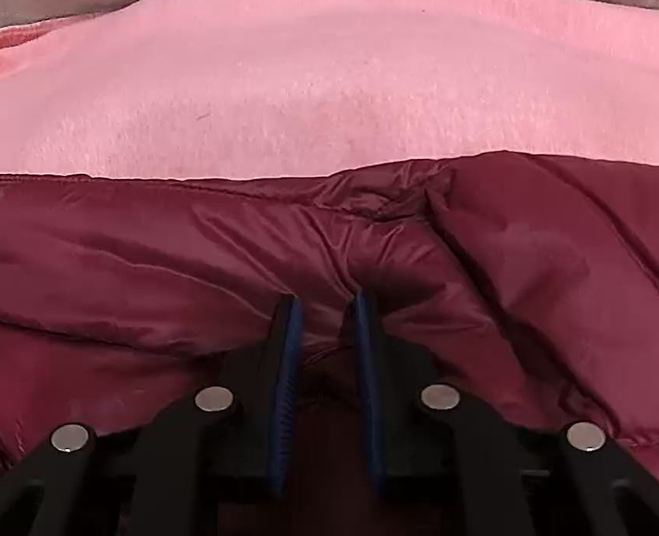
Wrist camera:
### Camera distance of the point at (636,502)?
Around 5.4cm

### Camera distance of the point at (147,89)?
Around 16.6cm

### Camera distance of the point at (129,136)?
Around 15.6cm

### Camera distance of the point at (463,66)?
Around 15.2cm

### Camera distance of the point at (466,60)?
Around 15.4cm

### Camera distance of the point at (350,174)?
Around 12.9cm

